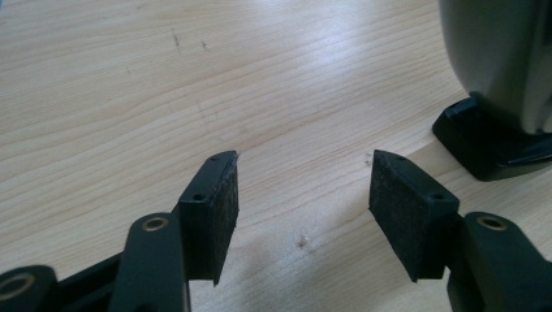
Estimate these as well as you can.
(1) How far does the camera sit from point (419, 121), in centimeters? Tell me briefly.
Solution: Looking through the camera, point (419, 121) is about 18.0 centimeters away.
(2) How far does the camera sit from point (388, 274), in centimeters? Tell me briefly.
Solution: Looking through the camera, point (388, 274) is about 13.0 centimeters away.
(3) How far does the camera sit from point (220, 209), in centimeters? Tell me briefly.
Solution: Looking through the camera, point (220, 209) is about 8.1 centimeters away.
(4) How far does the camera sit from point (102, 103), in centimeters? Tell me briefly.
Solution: Looking through the camera, point (102, 103) is about 20.3 centimeters away.
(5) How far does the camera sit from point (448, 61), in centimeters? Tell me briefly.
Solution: Looking through the camera, point (448, 61) is about 21.1 centimeters away.
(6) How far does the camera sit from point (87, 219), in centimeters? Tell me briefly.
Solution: Looking through the camera, point (87, 219) is about 15.3 centimeters away.
